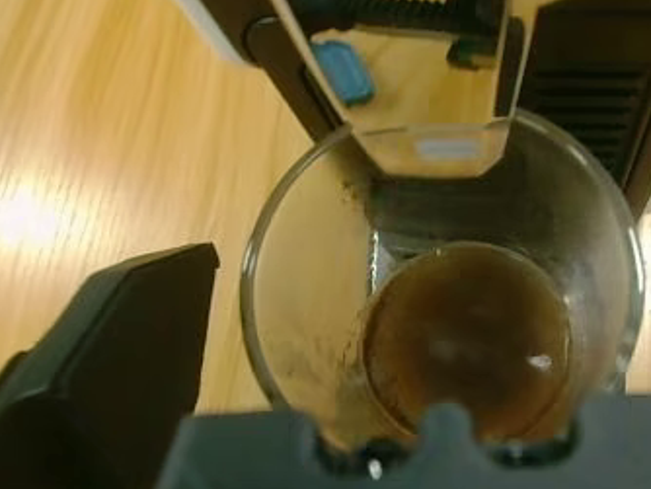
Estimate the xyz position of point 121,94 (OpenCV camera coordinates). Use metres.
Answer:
(-0.090, -0.067, 0.292)

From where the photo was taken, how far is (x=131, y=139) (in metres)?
0.28

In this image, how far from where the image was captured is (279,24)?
104 mm

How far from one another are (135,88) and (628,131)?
0.23m

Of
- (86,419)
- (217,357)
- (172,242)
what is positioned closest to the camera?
(86,419)

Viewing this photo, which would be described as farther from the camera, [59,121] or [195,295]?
[59,121]

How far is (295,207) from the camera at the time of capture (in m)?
0.12

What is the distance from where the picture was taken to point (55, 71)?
1.019ft

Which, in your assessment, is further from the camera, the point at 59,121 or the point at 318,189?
the point at 59,121

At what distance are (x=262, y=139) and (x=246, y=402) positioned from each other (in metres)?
0.11

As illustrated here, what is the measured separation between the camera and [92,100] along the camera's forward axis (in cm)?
29.6

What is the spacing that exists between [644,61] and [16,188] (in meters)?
0.27

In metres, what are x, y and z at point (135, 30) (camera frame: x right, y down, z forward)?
(-0.087, -0.101, 0.305)

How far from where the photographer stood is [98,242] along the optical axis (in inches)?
10.45

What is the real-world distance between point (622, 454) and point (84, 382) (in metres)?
0.07

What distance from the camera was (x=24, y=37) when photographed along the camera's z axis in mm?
325

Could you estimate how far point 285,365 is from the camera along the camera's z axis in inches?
4.18
